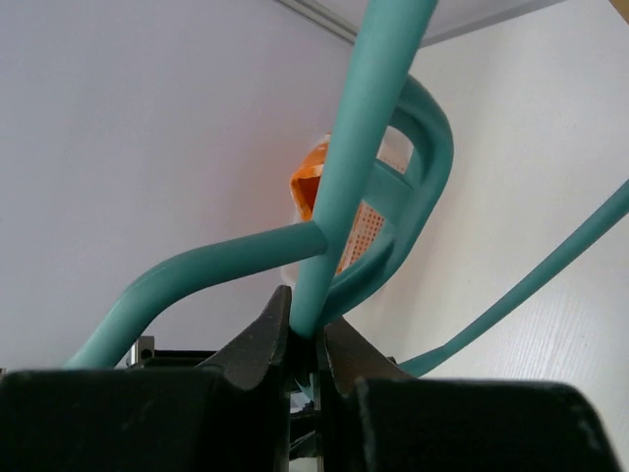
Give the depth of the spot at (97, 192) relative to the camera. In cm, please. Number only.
71.0
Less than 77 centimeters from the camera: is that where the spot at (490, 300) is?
Yes.
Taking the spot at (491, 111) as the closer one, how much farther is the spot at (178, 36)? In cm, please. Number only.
10.9
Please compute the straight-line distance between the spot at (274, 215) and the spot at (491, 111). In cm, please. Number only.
48.9
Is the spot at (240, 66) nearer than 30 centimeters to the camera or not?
No.
